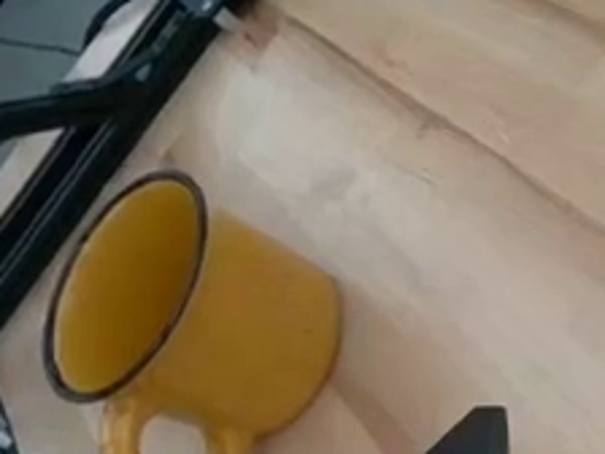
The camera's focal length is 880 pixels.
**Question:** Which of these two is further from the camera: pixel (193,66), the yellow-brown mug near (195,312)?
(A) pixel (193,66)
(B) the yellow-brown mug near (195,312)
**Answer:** A

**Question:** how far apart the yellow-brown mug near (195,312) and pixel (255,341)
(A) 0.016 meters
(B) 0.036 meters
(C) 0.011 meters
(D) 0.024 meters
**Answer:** B

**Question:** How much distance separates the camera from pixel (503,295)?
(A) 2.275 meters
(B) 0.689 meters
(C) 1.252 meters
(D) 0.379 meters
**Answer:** D

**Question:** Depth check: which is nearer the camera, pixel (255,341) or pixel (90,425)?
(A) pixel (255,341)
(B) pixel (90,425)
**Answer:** A

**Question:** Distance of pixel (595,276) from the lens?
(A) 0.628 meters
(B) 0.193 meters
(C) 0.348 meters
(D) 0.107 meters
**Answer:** C

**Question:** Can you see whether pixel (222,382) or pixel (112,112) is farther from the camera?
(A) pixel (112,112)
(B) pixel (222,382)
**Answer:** A

